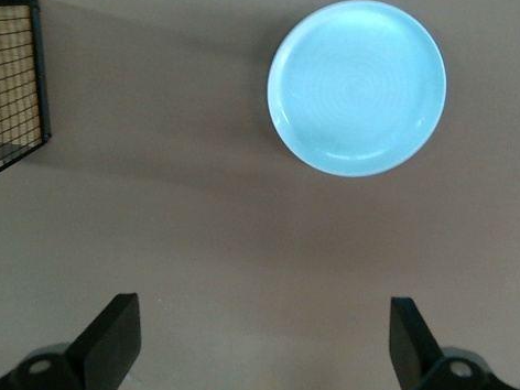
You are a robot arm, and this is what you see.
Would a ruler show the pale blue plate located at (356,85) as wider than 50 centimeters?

no

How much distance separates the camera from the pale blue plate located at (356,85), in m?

0.454 meters

